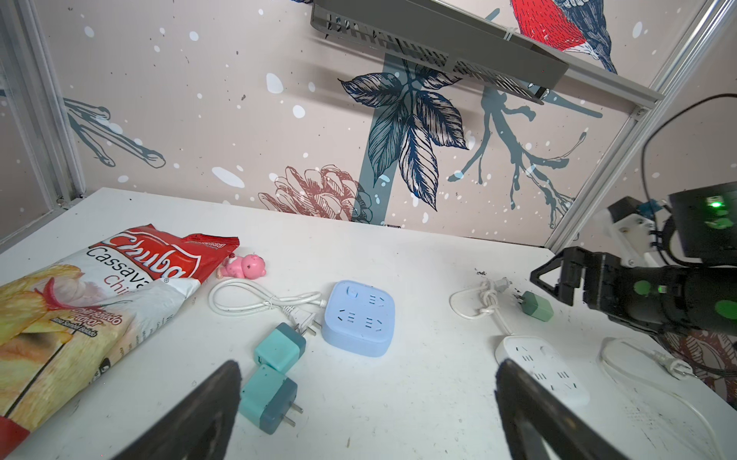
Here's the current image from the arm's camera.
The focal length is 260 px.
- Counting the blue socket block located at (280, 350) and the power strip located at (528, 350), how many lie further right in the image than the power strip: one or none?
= none
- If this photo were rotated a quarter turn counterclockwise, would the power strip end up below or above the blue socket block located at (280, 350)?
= above
